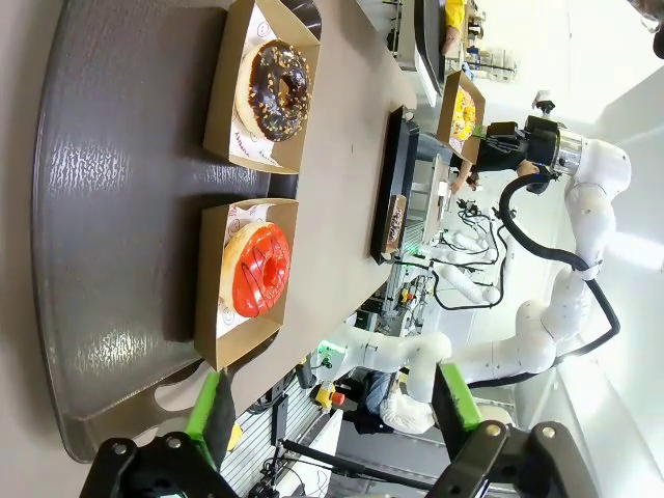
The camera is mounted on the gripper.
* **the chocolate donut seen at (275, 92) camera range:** 0.29m
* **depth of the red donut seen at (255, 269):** 0.33m
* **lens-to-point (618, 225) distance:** 2.63m
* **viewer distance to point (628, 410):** 1.83m
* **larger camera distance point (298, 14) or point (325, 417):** point (325, 417)
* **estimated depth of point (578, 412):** 2.59m
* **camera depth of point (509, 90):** 4.03m
